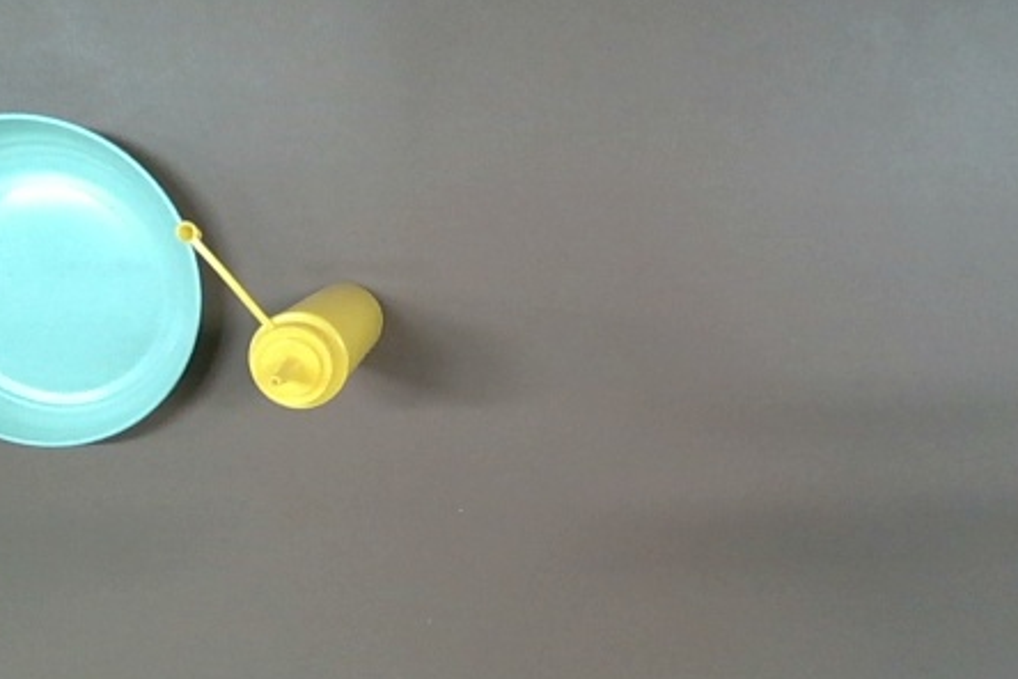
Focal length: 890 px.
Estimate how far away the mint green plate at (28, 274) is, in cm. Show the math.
Actual size ≈ 19.8 cm
Opposite edges: (33, 115), (33, 443)
Apparent size = 443 − 115 = 328 px
Distance = focal length × actual size ÷ apparent size = 890 × 19.8 ÷ 328 = 53.7 cm
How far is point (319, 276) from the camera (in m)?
0.555
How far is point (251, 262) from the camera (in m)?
0.552
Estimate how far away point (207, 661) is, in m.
0.612
